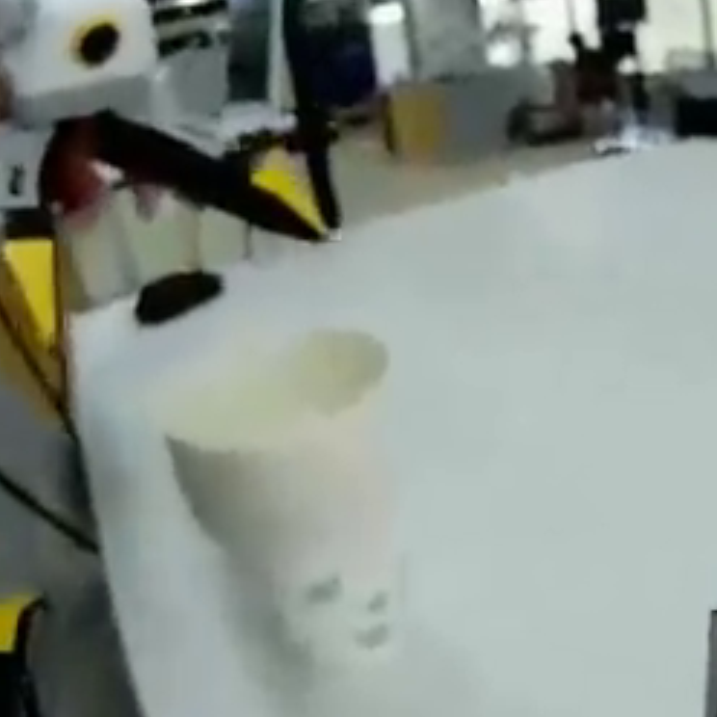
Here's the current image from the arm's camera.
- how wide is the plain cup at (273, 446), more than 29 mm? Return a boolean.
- true
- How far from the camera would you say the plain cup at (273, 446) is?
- 14.5 cm
